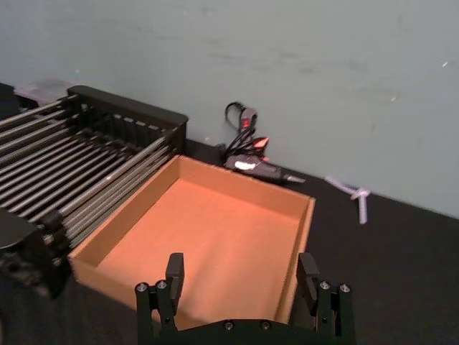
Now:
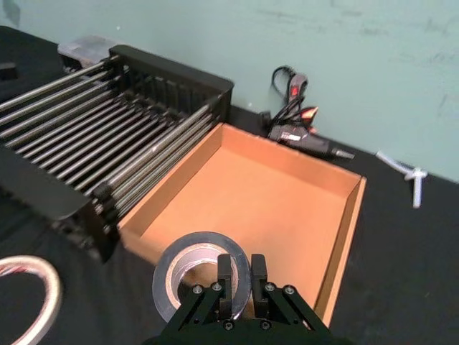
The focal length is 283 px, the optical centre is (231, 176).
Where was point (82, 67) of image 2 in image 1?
[39, 106]
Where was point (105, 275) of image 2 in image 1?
[53, 312]
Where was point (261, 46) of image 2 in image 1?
[213, 85]
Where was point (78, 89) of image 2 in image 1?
[32, 127]
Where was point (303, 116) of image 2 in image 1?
[255, 145]
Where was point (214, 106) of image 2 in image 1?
[170, 138]
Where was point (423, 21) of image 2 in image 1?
[346, 62]
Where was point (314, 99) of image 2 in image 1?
[265, 131]
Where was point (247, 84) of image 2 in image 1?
[203, 119]
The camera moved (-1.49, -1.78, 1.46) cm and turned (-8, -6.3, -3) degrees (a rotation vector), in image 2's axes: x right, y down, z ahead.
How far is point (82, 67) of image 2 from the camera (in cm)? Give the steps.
Same point in image 1: (39, 106)
Lens distortion: small
With the camera's turn undone = (39, 106) rotated by (8, 6.3, 3) degrees = (79, 59)
Shift in y = 59 - 67 = -8 px, too small to triangulate
Depth ≈ 51.5 cm
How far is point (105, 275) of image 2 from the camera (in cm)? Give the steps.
Same point in image 1: (53, 312)
Lens distortion: small
With the camera's turn undone = (53, 312) rotated by (8, 6.3, 3) degrees = (96, 252)
Shift in y = 252 - 275 = -23 px
Pixels from centre = 252 - 176 = 76 px
Depth = (focal length × move down - pixels from centre × move ahead) / shift = (283 × (-1.78) - 76 × 1.46) / (-23) = (-503.74 - 110.96) / (-23) = -614.7 / (-23) = 26.7 cm
